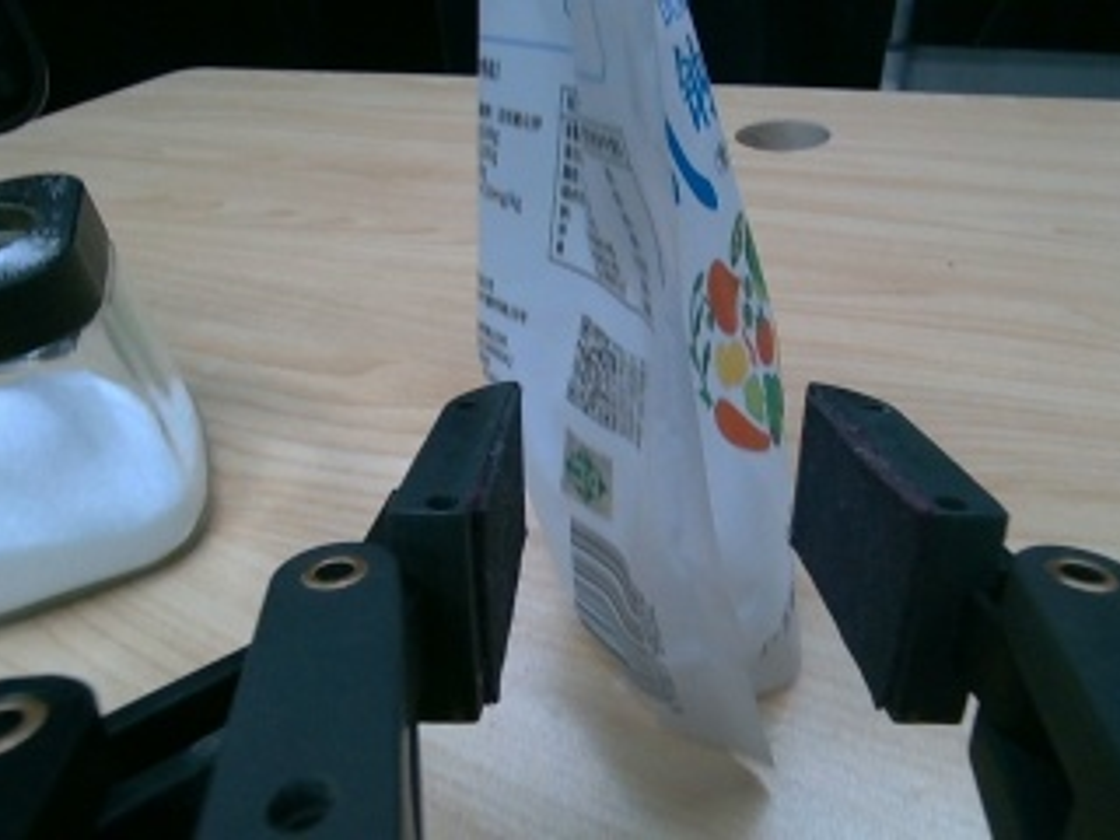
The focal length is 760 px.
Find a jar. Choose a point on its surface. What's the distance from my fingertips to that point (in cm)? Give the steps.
Where the fingertips would meet: at (661, 464), depth ≈ 11.2 cm
Jar: at (33, 446), depth ≈ 17.2 cm
Forward = object depth - fingertip depth = 17.2 - 11.2 = 6.0 cm
Right of the fingertips ≈ -13.8 cm
Down from the fingertips ≈ 0.0 cm
Distance = √(forward² + right² + down²) = √(6.0² + (-13.8)² + 0.0²) = 15.0 cm
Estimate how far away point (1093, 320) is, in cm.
24.3
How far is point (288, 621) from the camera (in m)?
0.063
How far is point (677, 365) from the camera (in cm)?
8.6
